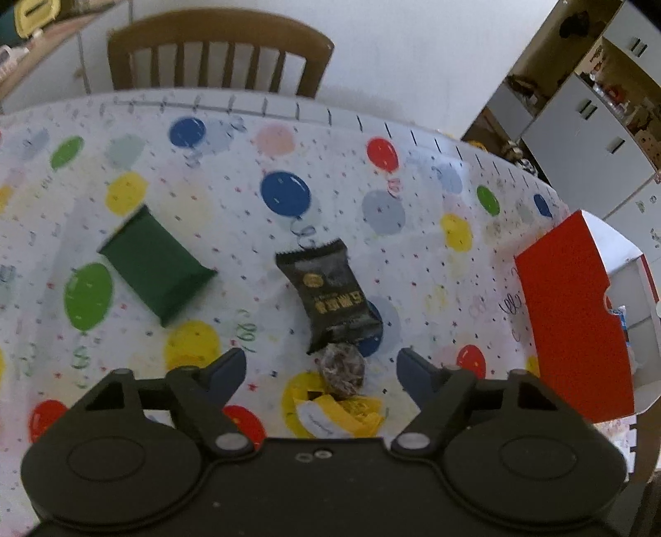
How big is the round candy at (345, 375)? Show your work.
True size ≈ 3.4 cm
Endpoints: (332, 343), (354, 396)
Apparent size = √((354 - 332)² + (396 - 343)²) = 57 px
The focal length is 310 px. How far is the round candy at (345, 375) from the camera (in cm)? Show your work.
Distance from the camera = focal length × true size / apparent size = 310 × 3.4 / 57 = 18.5 cm
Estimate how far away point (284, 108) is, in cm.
30.9
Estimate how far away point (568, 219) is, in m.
0.24
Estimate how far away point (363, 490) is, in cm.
4.7
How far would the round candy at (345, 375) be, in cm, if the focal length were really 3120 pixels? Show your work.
Distance from the camera = focal length × true size / apparent size = 3120 × 3.4 / 57 = 186.1 cm
